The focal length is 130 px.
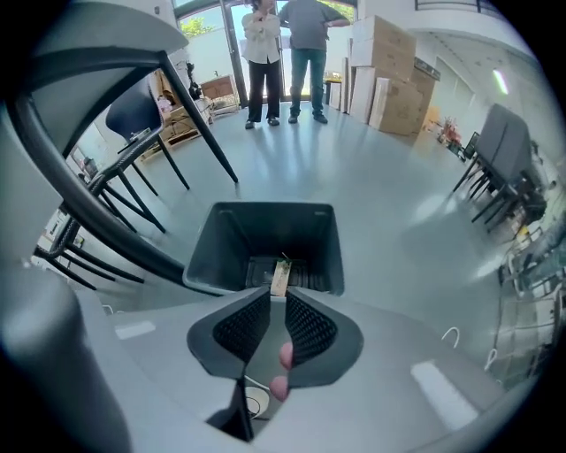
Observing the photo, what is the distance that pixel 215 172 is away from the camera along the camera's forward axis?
0.838 m

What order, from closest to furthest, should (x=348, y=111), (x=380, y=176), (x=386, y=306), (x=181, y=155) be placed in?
(x=386, y=306), (x=380, y=176), (x=181, y=155), (x=348, y=111)

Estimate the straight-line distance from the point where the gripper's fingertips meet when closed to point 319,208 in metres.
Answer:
0.195

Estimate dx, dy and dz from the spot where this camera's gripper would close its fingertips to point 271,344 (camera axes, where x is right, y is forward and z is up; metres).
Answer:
(-0.026, 0.223, -0.328)

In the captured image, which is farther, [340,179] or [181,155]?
[181,155]

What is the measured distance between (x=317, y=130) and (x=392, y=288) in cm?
140.0

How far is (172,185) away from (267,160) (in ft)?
2.402

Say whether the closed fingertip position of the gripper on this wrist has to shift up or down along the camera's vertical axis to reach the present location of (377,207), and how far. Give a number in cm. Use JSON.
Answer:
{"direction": "up", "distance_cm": 12.4}

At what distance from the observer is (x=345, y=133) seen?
3.695 feet

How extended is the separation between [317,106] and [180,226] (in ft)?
5.952

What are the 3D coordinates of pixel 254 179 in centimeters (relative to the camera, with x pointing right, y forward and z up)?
(-15.9, 75.2, 24.9)

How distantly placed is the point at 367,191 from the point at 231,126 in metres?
1.807

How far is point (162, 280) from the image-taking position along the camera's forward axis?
0.451m

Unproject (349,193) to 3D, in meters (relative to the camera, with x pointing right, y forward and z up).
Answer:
(0.350, 0.638, 0.147)

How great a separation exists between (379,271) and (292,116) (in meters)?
1.713

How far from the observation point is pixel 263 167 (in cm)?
81.5

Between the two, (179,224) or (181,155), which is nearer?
(179,224)

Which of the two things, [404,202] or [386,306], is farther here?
[404,202]

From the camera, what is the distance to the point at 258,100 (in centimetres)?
114.1

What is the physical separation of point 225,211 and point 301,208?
0.586ft

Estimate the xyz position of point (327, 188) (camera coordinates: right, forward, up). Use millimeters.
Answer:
(239, 664, 172)

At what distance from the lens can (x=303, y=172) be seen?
75.4 cm

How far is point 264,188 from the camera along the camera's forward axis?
2.293ft

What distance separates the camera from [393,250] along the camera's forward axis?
0.444m

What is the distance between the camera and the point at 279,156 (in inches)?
34.91

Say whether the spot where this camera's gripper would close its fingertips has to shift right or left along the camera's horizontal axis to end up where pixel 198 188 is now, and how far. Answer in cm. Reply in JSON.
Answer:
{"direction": "left", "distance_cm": 51.6}

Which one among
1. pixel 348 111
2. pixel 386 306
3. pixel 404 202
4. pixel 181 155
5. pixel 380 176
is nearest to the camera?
pixel 386 306
